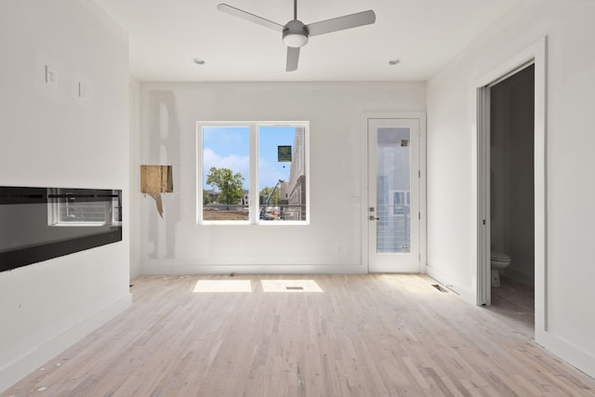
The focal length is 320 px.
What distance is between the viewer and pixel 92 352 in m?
2.31

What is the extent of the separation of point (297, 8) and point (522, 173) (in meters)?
3.64

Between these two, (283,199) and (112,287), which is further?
(283,199)

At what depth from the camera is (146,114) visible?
451cm

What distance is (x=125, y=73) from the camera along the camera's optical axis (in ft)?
10.5

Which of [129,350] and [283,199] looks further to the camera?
[283,199]

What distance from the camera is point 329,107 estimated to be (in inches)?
180

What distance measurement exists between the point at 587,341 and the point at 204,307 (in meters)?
3.04

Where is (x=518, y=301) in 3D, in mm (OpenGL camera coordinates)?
(2344, -1095, -3408)

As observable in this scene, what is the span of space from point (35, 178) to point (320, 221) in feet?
10.6

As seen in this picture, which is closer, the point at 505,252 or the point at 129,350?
the point at 129,350

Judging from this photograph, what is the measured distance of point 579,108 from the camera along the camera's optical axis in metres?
2.11

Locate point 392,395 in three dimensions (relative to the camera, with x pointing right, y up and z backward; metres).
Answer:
(0.53, -1.10, -1.80)

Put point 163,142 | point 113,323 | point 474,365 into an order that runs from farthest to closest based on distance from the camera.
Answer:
1. point 163,142
2. point 113,323
3. point 474,365

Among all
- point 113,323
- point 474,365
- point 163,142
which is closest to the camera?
point 474,365

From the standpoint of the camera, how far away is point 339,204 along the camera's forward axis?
4.58 meters

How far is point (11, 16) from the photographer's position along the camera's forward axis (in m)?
1.96

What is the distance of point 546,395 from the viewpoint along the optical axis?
1.79 m

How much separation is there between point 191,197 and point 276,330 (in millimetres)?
2551

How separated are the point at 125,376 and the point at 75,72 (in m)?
2.26

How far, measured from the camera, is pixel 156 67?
13.1 ft

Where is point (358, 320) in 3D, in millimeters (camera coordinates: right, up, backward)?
(550, -1100, -2900)

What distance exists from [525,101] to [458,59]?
1379 millimetres
